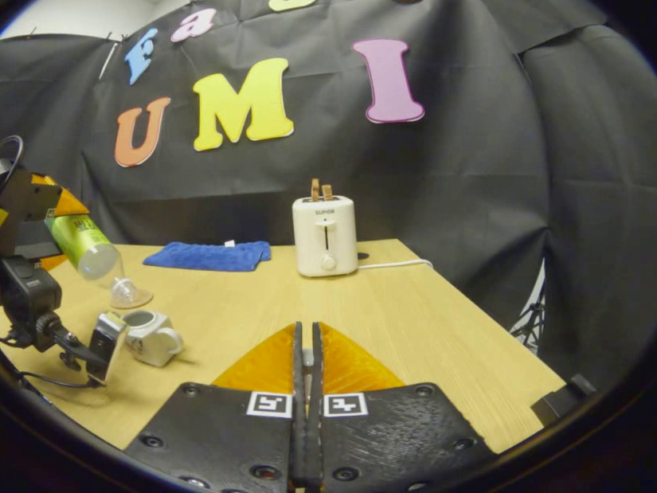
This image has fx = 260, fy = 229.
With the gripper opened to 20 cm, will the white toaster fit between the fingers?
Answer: Yep.
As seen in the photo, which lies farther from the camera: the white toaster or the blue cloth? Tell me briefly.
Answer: Farther: the blue cloth
